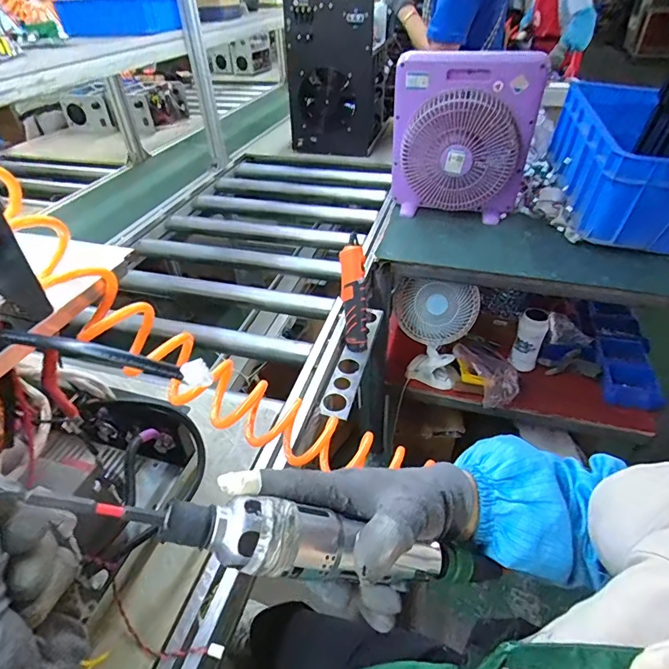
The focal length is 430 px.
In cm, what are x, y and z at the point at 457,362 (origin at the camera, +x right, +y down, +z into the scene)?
(33.7, 7.7, 117.5)

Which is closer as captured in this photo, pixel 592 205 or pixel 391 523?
pixel 391 523

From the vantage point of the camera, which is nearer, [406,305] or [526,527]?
[526,527]

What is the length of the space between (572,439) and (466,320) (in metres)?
0.502

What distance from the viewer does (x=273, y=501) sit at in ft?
0.841

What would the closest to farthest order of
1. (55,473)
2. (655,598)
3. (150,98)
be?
(655,598), (55,473), (150,98)

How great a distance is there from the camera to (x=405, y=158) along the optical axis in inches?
39.38

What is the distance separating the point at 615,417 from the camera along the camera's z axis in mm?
1094

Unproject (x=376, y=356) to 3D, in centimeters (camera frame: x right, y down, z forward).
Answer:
(11.7, 6.2, 119.5)

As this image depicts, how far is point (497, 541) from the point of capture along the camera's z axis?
329 mm

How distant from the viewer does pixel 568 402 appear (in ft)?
3.725

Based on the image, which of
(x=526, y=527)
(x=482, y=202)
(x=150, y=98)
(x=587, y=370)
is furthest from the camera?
(x=150, y=98)

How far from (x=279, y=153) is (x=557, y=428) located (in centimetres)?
129.1

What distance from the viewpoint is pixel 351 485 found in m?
0.283

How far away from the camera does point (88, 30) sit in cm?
116.4

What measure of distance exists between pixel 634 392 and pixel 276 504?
1.161m

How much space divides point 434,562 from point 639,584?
0.116 m

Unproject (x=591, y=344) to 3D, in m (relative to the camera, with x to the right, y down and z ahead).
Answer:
(0.732, 0.028, 1.228)

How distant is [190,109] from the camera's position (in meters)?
1.945

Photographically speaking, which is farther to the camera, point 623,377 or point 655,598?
point 623,377

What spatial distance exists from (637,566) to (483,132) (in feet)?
2.939

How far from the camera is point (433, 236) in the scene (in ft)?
3.442

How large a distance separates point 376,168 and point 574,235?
2.256 feet
